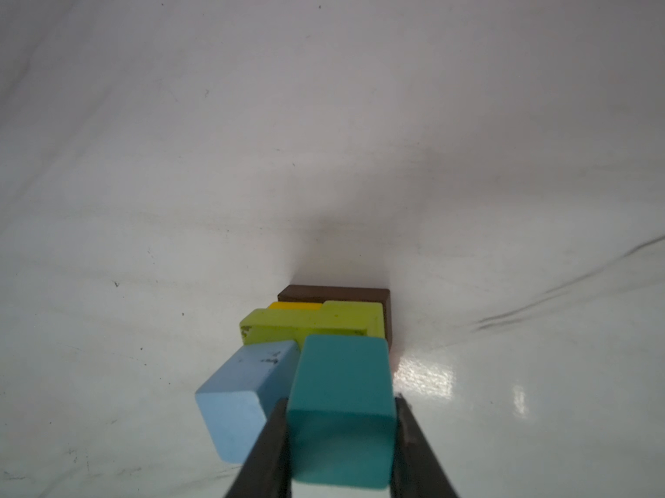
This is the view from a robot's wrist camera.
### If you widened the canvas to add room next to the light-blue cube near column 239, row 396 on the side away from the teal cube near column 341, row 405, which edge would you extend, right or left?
left

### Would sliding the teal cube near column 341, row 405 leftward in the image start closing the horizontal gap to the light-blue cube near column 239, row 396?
yes

